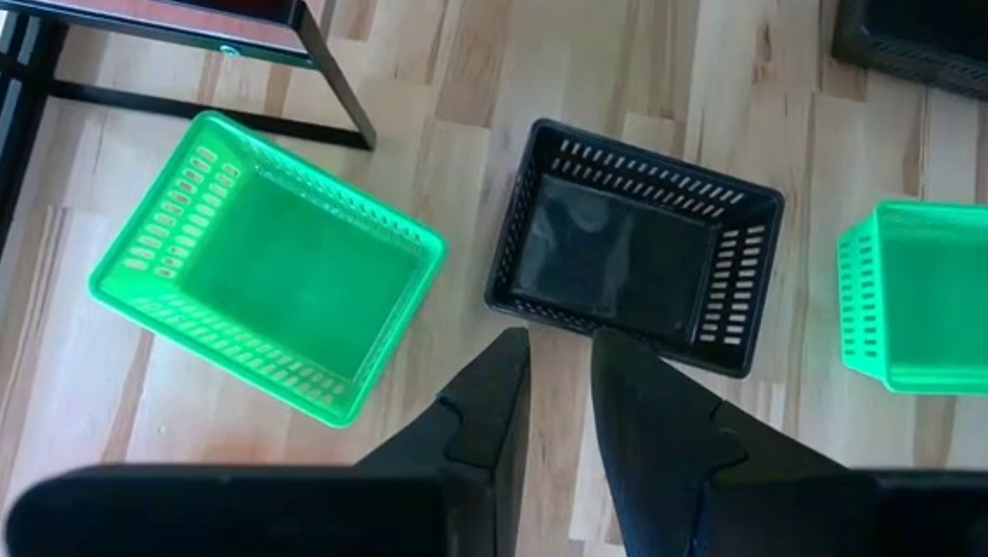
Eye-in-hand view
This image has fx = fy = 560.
Prompt: fingers to the green basket at [952, 269] how far
Response: It measures 404 millimeters.

Prompt: fingers to the black basket at [637, 252] how far
Response: It measures 273 millimeters.

